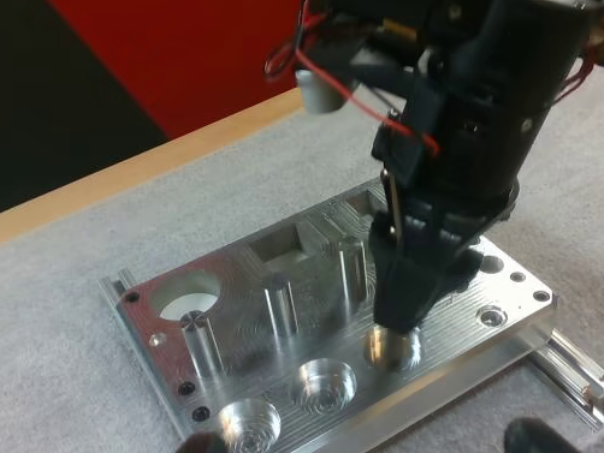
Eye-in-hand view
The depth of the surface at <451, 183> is 12.3 inches.
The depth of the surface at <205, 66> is 43.3 inches.
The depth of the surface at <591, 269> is 21.2 inches.
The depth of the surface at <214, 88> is 44.5 inches.
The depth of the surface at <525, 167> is 25.6 inches.
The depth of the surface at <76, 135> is 40.8 inches.
